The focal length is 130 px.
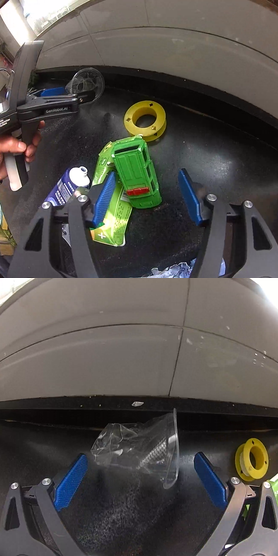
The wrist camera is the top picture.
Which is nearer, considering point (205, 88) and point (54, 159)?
point (205, 88)

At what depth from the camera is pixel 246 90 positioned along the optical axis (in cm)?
11.0

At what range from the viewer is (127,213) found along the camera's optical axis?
135 millimetres

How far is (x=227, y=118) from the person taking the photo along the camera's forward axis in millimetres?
152

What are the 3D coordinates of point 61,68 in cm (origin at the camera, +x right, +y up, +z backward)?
(-22.3, 19.7, -28.5)

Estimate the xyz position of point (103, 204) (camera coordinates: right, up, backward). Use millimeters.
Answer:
(-24, -44, -77)

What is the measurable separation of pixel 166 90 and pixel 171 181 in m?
0.12

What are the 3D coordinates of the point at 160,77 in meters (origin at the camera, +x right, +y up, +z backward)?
(0.029, 0.087, -0.170)

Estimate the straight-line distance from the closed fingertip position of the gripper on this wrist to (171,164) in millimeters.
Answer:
44

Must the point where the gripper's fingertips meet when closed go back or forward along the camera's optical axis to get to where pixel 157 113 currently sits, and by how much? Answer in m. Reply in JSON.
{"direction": "forward", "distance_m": 0.043}

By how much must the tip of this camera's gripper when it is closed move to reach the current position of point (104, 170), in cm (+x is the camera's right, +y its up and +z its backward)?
(-4.6, 0.5, 0.0)

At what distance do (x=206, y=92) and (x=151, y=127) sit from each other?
3.39 inches

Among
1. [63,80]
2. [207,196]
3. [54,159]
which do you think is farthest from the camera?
[63,80]

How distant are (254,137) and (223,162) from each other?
7.2 cm

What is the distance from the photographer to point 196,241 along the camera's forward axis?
4.34 inches

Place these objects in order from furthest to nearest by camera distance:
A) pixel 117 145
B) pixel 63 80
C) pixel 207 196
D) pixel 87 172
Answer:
1. pixel 63 80
2. pixel 87 172
3. pixel 117 145
4. pixel 207 196

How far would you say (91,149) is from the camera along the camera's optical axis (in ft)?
0.64

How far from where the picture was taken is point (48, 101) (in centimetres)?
12.7

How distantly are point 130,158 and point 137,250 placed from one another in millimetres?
126

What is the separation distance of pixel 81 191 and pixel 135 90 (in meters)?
0.18

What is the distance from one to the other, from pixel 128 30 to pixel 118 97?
123 mm

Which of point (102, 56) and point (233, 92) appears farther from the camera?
point (102, 56)

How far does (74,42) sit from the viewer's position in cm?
18.0

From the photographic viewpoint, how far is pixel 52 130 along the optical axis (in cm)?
24.3

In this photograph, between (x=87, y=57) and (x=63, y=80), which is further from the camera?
(x=63, y=80)

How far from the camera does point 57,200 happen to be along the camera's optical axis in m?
0.16

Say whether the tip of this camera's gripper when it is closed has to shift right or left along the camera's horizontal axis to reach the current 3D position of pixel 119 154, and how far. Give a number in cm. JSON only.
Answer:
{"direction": "left", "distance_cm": 2.5}
